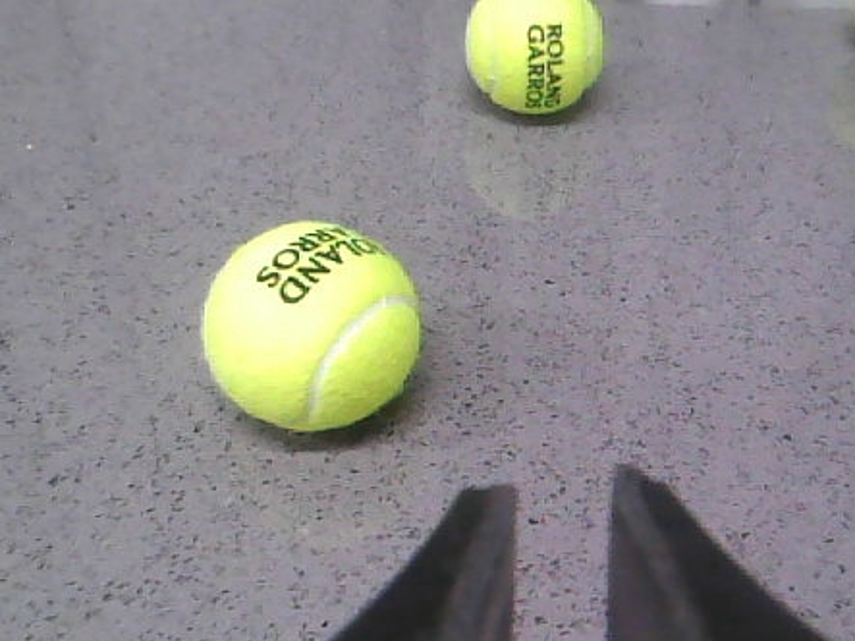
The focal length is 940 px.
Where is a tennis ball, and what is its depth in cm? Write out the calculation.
Position in the image: (309, 331)
Opposite edges: (203, 326), (419, 326)
Apparent size = 419 - 203 = 216 px
Actual size ≈ 6.6 cm
Distance from the camera = focal length * actual size / apparent size = 940 * 6.6 / 216 = 28.7 cm
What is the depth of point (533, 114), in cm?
48.9
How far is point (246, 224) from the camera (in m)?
0.408
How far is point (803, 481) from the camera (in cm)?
32.0
